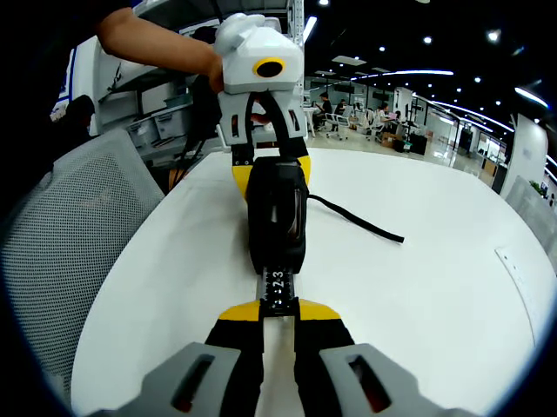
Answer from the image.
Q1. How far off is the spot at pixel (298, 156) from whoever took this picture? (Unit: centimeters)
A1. Maybe 19.4cm.

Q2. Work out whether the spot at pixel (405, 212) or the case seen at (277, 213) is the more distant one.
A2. The spot at pixel (405, 212) sits farther back.

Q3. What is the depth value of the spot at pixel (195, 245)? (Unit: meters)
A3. I'd say 0.187m.

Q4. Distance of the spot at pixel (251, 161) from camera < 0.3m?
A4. Yes.

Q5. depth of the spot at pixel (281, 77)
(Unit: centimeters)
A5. 13.5cm from the camera.

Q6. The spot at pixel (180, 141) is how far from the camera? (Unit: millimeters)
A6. Estimated at 990mm.

